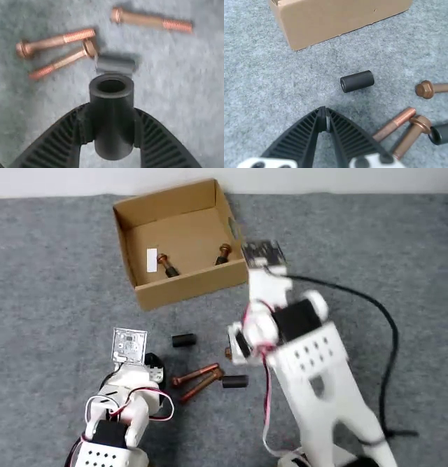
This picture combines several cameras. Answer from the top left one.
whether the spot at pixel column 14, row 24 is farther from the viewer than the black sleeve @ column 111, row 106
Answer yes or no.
yes
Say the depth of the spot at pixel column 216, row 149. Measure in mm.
From the viewpoint of this photo, the spot at pixel column 216, row 149 is 260mm away.
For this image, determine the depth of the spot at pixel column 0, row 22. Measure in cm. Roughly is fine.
Measured from the camera, the spot at pixel column 0, row 22 is 25cm away.
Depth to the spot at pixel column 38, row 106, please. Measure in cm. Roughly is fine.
In camera coordinates, the spot at pixel column 38, row 106 has a depth of 27cm.
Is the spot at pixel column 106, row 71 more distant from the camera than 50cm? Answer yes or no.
no
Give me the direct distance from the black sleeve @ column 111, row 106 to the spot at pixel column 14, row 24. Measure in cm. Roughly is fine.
The distance from the black sleeve @ column 111, row 106 to the spot at pixel column 14, row 24 is 18cm.
